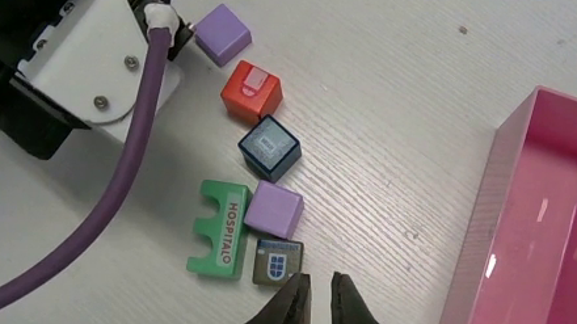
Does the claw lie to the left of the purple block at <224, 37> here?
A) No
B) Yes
A)
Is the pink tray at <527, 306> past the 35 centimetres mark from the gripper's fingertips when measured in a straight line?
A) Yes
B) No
B)
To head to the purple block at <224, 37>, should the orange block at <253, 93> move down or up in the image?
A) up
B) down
A)
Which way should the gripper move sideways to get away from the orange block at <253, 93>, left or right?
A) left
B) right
B)
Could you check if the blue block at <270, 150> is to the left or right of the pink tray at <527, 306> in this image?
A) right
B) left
B)
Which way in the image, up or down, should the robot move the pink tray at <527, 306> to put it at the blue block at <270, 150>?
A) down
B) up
B)
